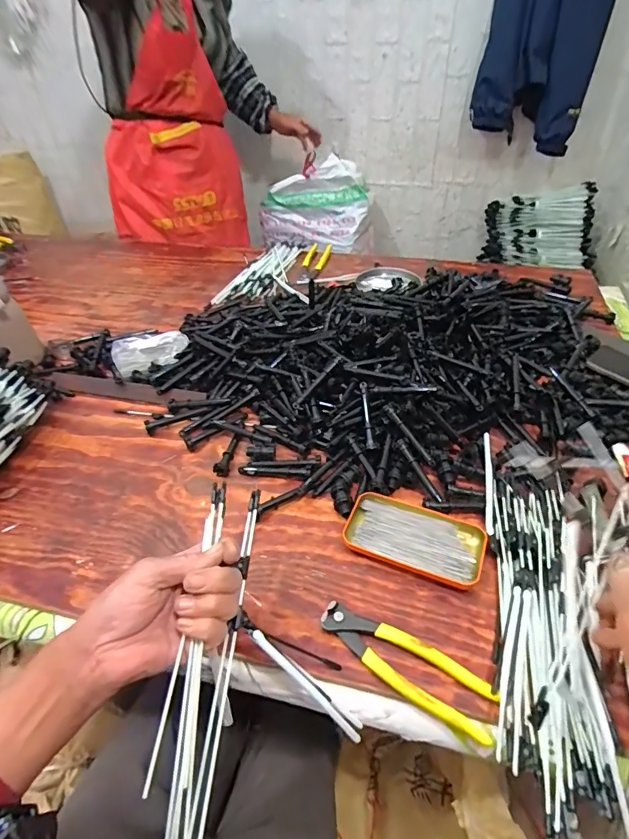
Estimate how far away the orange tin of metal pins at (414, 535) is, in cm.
50.2
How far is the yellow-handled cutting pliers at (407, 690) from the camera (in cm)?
41.2
